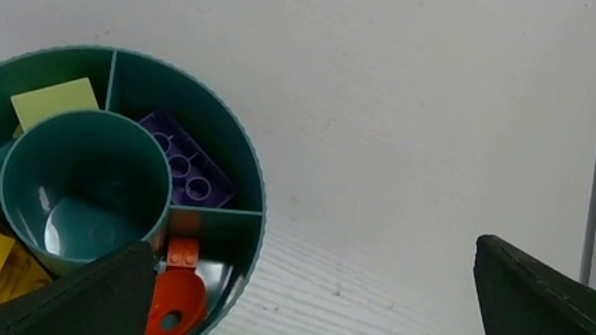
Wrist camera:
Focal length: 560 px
Prompt: To bring the dark purple lego located at 200,182 and the gripper together by moving only the gripper, which way should it go in the camera view: left or right?
Response: left

Prompt: If a hook dragged the dark purple lego located at 200,182 horizontally until it reached the nearer side edge of the picture, would it move right or left?
Response: left

